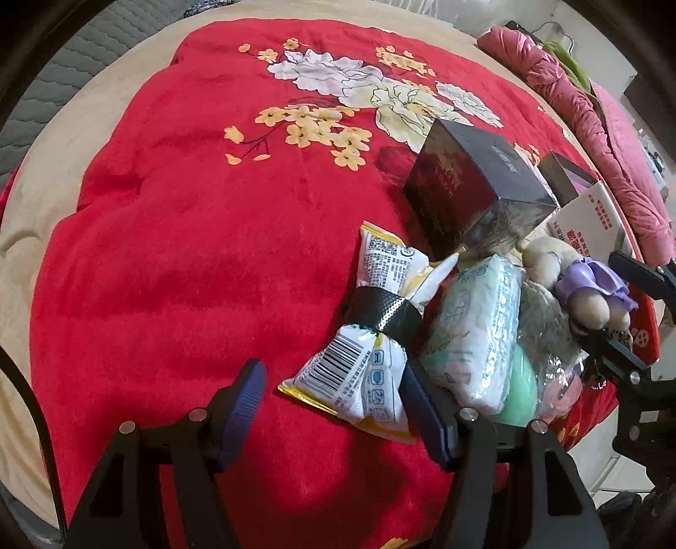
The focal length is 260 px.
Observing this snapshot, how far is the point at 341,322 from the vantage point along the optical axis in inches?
5.15

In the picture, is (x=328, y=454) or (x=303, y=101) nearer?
(x=328, y=454)

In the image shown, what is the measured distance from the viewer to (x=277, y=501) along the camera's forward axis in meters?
0.093

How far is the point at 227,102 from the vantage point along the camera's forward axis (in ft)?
0.560

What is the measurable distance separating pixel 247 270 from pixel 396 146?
15.8 cm

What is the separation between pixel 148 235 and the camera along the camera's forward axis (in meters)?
0.119

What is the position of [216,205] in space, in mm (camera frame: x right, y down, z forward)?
(-70, -53, 135)

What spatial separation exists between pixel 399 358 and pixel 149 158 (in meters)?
0.215

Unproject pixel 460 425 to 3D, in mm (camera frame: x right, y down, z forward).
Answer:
(41, 43, 70)

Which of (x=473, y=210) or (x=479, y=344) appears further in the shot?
(x=473, y=210)

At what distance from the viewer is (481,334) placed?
0.318ft

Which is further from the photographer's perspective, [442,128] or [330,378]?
[442,128]

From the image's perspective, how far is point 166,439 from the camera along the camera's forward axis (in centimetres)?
6.3

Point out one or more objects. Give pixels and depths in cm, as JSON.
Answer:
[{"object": "red flowered blanket", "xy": [177, 262], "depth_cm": 11.9}]

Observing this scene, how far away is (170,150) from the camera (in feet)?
0.469

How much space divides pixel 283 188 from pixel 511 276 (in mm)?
139

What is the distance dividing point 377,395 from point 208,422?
2.62 inches
